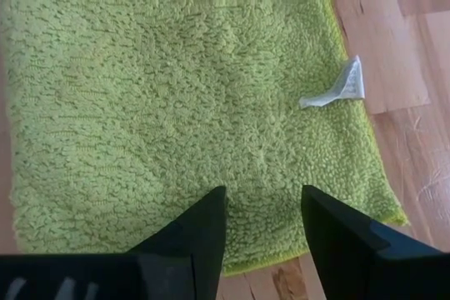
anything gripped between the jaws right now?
no, nothing between the jaws
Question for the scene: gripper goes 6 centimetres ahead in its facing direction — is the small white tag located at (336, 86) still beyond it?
No
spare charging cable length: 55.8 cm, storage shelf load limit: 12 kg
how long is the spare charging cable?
The spare charging cable is 55.8 cm long.
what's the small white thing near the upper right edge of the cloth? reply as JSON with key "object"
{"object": "fabric tag"}
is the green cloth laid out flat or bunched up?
laid out flat
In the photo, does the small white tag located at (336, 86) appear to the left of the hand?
No
